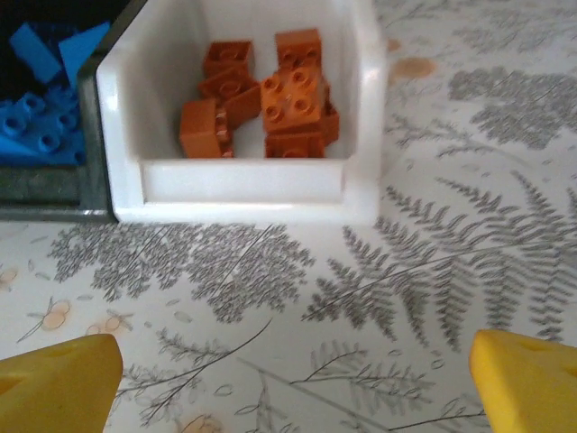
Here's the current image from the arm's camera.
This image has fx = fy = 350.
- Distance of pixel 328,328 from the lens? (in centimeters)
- Roughly 15.4 cm.
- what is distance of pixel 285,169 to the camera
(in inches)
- Maybe 6.0 in.
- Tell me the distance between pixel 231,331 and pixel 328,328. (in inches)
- Straight line: 1.7 in.
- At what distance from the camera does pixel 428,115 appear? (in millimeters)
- Close to 235 mm.
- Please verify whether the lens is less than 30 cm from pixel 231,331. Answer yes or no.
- Yes.
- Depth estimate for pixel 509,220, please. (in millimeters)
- Maybe 180 mm.
